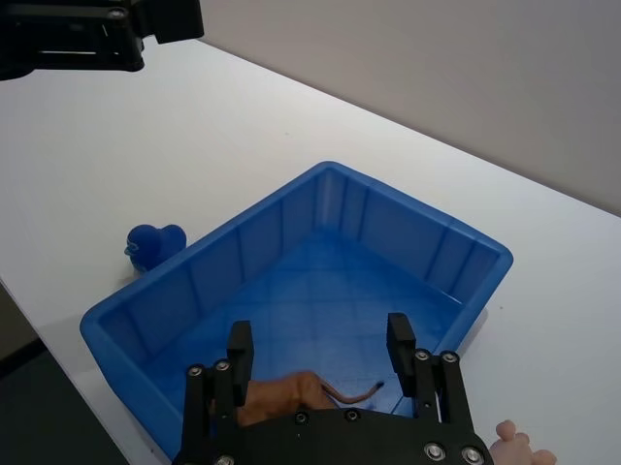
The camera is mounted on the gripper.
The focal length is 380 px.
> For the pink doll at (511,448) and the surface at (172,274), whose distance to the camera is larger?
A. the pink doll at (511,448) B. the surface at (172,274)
B
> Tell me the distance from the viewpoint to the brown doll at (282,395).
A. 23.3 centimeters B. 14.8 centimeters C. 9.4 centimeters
A
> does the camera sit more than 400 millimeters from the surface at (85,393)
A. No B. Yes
A
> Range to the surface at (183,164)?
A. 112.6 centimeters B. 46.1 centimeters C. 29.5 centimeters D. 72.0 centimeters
B
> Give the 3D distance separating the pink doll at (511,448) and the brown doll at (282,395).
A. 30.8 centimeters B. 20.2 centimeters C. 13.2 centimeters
C
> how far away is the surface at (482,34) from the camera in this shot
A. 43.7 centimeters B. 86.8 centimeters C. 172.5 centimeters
A
